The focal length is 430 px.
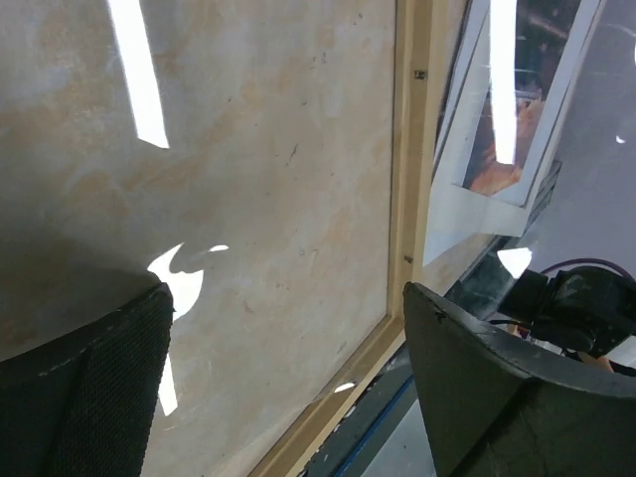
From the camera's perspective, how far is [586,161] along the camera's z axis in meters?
0.71

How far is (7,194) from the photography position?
9.8 cm

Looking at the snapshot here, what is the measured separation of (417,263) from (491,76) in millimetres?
150

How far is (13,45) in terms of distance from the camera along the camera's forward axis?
0.09 m

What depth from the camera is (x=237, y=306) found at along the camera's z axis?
18.4cm

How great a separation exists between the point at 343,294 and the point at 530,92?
0.30 metres

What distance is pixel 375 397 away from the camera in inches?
15.04

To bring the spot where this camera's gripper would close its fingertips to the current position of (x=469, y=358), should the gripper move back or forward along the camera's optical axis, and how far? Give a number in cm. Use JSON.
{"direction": "back", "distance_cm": 5.2}

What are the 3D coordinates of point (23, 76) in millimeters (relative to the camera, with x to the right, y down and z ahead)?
(-67, -37, 92)

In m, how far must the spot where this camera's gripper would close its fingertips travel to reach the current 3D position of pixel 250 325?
0.06

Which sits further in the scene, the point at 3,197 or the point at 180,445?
the point at 180,445

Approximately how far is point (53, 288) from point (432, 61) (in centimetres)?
19.3

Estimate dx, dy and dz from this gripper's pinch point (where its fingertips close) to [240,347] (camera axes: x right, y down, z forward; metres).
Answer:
(-0.026, 0.031, 0.049)

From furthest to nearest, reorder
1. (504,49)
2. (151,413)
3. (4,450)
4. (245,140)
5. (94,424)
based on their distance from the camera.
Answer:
(504,49) > (245,140) > (151,413) > (94,424) > (4,450)

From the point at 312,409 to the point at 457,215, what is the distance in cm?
20.1

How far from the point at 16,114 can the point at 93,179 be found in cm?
2.5

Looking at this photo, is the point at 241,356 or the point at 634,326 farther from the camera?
the point at 634,326

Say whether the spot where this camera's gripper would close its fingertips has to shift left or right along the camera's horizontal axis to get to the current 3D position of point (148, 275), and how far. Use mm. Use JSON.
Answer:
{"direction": "left", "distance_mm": 46}

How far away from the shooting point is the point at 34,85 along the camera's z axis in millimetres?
94

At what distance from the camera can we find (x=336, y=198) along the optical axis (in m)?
0.22

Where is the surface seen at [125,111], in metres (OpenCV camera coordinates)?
(-0.053, -0.035, 0.115)

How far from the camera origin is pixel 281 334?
0.727 ft

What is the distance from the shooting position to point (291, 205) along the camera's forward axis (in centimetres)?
19.1

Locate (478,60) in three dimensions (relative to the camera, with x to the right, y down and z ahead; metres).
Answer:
(0.106, -0.119, 0.292)

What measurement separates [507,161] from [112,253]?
413mm

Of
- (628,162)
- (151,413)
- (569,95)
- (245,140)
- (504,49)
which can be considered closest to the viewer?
(151,413)

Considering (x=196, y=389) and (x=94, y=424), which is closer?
(x=94, y=424)
